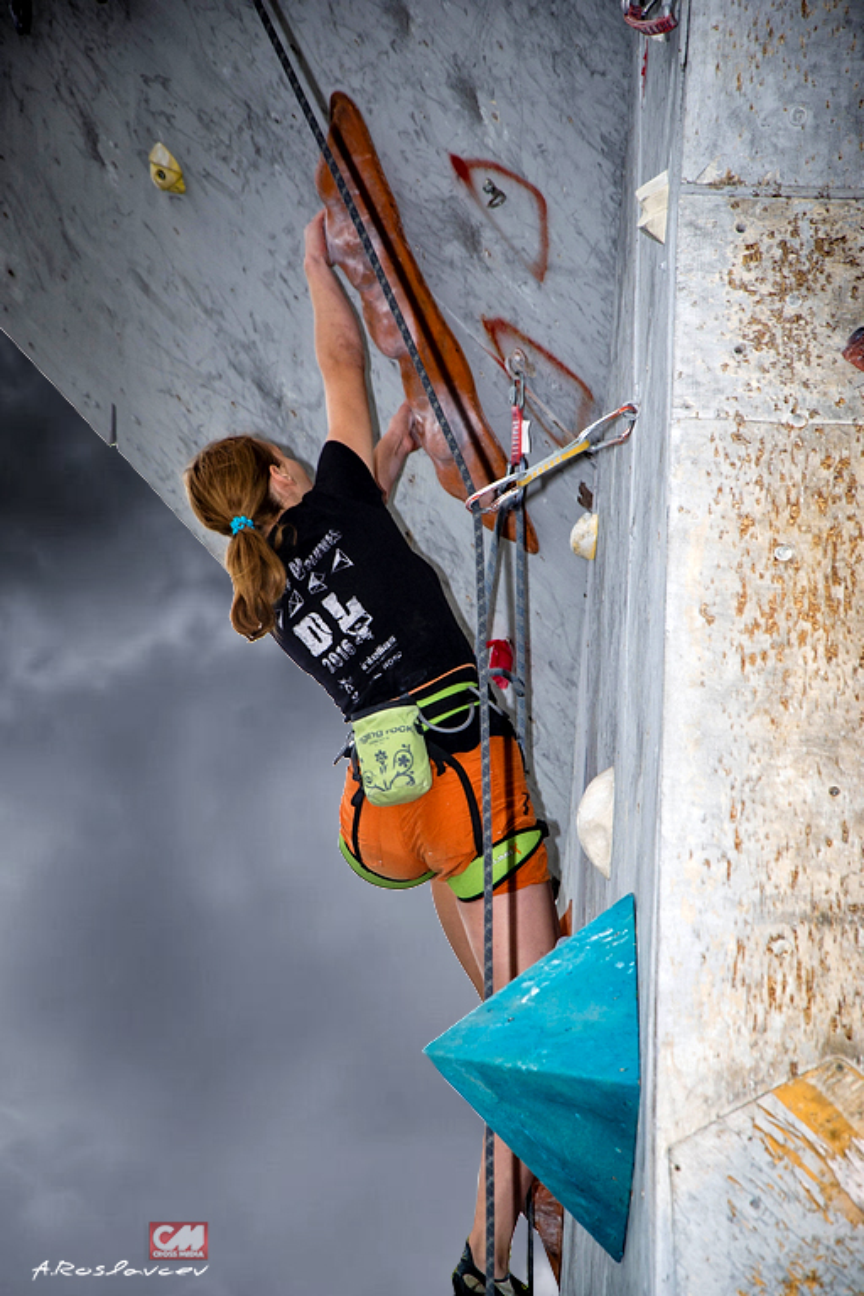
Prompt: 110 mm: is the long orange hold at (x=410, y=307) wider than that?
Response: Yes

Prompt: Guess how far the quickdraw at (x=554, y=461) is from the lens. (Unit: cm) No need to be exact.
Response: The quickdraw at (x=554, y=461) appears at a camera distance of 170 cm.

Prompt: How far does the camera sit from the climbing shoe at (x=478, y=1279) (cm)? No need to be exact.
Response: The climbing shoe at (x=478, y=1279) sits 233 cm from the camera.

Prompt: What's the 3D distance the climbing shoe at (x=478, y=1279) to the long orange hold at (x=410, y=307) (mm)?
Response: The climbing shoe at (x=478, y=1279) and the long orange hold at (x=410, y=307) sit about 1863 mm from each other.

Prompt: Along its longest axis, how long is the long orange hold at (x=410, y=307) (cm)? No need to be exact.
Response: In real life, the long orange hold at (x=410, y=307) is about 100 cm long.

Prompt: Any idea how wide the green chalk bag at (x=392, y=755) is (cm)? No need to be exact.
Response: The green chalk bag at (x=392, y=755) is approximately 12 cm in width.

